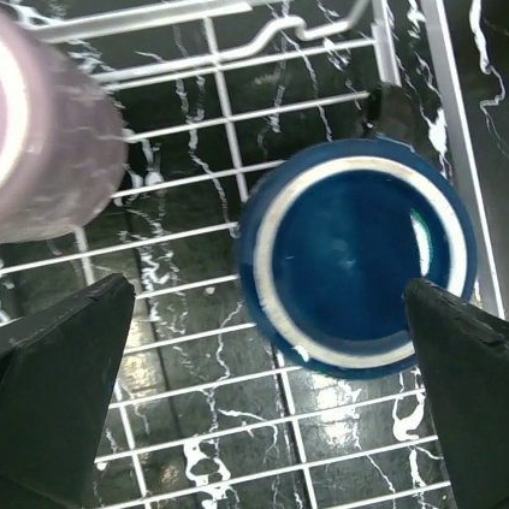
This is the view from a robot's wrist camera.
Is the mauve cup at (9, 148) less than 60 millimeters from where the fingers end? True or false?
False.
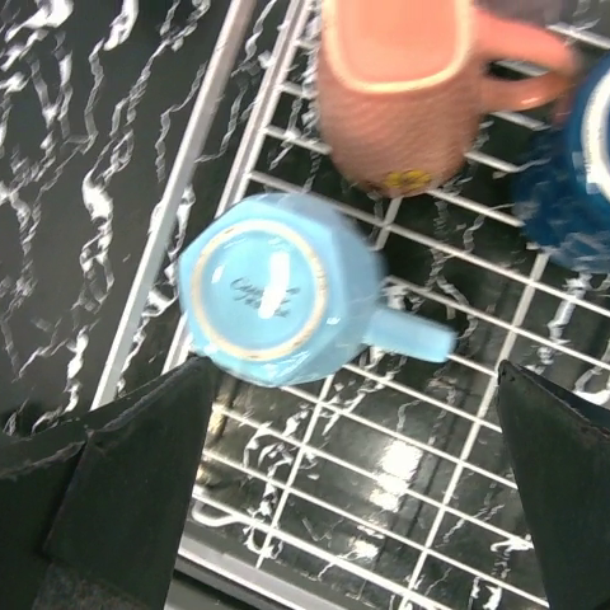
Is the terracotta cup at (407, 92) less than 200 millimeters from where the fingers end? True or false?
True.
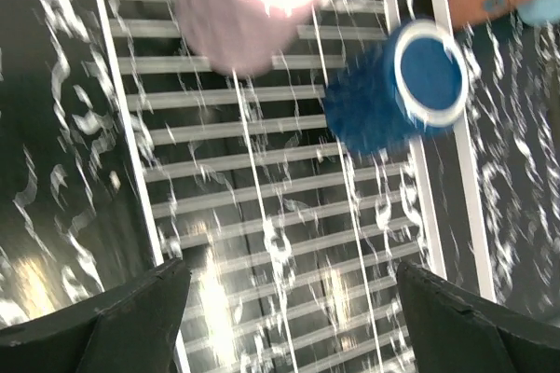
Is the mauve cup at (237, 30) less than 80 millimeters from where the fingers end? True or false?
False.
